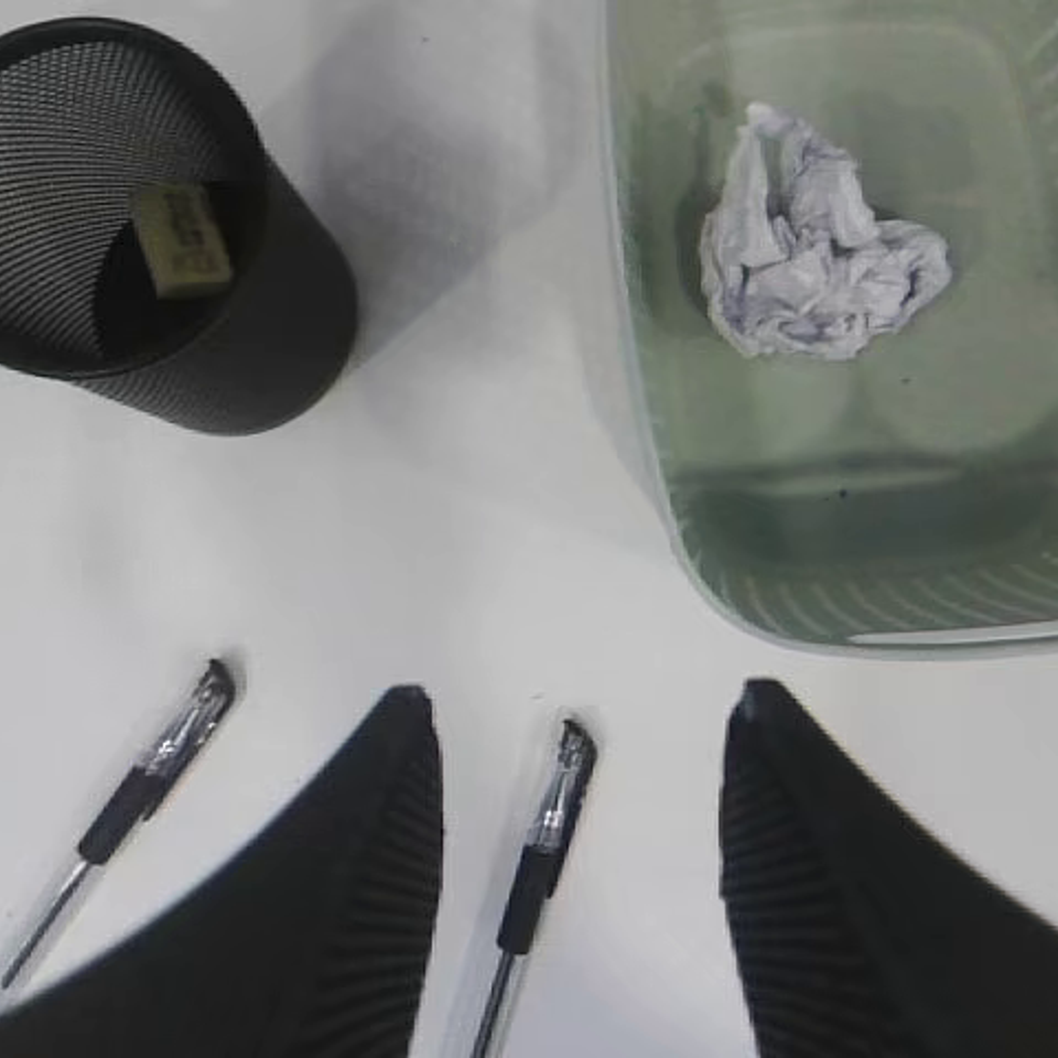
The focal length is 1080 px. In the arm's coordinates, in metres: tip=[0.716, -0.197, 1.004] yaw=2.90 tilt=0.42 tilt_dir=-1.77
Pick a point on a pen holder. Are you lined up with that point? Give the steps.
Pen holder: at (69, 115)
Going straight down, the gripper lands at: (576, 566)
Error right in the picture ≈ -0.126 m
Error up in the picture ≈ 0.118 m
Picture right, in the arm's axes = (cos(yaw), sin(yaw)) = (cos(2.90), sin(2.90)) = (-0.971, 0.239)
Picture up, in the arm's axes = (-sin(yaw), cos(yaw)) = (-0.239, -0.971)
Move = error right × picture right + error up × picture up = -0.126 × (-0.971, 0.239) + 0.118 × (-0.239, -0.971) = (0.094, -0.145) m
Goal = tip + move = (0.716, -0.197) + (0.094, -0.145) = (0.810, -0.342) m
Distance to move = √(0.094² + (-0.145)²) = 0.173 m
Lined up (within 0.02 m)? 0.173 ≥ 0.02, so no
